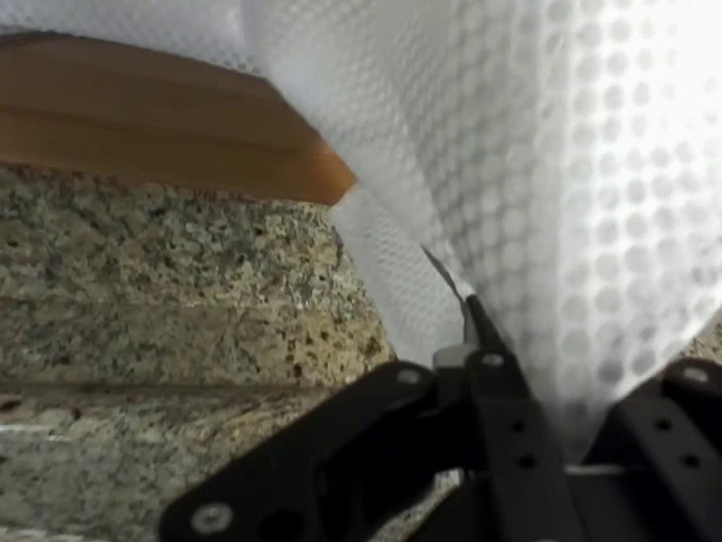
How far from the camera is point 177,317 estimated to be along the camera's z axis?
1.511 ft

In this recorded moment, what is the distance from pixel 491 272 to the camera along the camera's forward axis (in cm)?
11.8

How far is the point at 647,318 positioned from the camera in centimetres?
11.0

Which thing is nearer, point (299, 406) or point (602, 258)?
point (602, 258)

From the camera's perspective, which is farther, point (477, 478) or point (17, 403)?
point (17, 403)

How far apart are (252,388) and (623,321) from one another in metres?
0.34

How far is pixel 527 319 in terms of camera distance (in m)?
0.11

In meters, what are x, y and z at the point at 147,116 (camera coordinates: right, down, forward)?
(-0.118, -0.086, 0.345)

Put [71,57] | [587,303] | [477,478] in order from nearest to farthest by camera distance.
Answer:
1. [477,478]
2. [587,303]
3. [71,57]

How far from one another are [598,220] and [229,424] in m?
0.34

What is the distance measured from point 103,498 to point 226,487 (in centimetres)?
40.0

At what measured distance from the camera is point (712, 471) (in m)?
0.08

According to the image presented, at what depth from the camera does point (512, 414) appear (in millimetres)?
100

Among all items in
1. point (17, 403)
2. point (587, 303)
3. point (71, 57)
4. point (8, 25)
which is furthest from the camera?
point (17, 403)

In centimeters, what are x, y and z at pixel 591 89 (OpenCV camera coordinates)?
(4.2, -3.3, 10.8)

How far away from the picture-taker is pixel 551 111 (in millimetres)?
110

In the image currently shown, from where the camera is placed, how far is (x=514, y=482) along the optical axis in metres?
0.08

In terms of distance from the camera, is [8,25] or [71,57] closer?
[8,25]

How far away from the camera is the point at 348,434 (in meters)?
0.10

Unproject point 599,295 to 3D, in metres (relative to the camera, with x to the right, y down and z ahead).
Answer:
(0.045, 0.005, 0.109)

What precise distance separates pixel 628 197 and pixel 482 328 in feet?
0.16

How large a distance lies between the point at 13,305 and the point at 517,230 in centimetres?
43.6

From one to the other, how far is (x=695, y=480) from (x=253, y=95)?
311 millimetres
